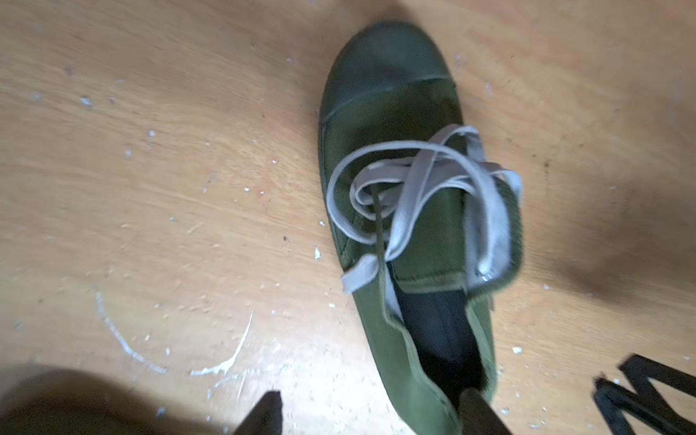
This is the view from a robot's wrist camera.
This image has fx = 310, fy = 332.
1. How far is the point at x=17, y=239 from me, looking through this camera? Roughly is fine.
Roughly 20 centimetres.
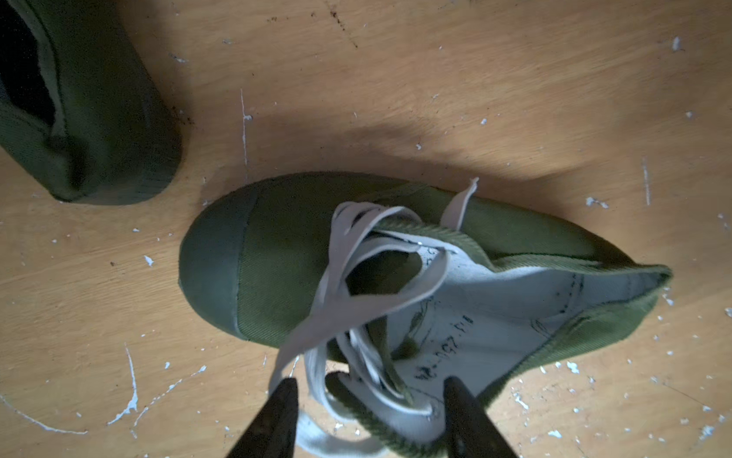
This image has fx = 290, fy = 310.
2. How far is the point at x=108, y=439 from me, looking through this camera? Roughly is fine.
Roughly 21 centimetres.
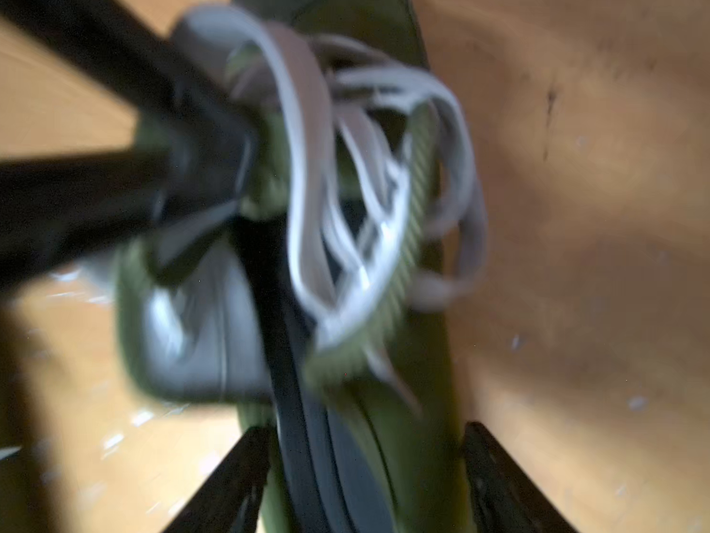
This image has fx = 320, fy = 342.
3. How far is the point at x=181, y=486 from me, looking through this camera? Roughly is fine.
Roughly 18 centimetres.
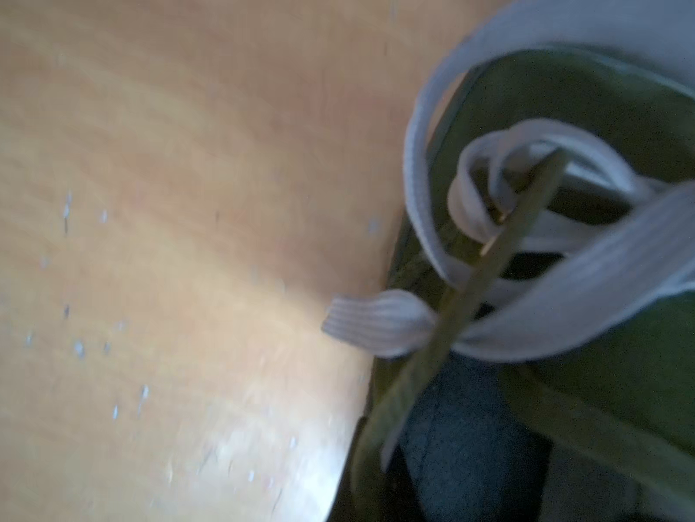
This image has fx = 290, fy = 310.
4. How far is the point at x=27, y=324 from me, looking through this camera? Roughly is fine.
Roughly 15 centimetres.
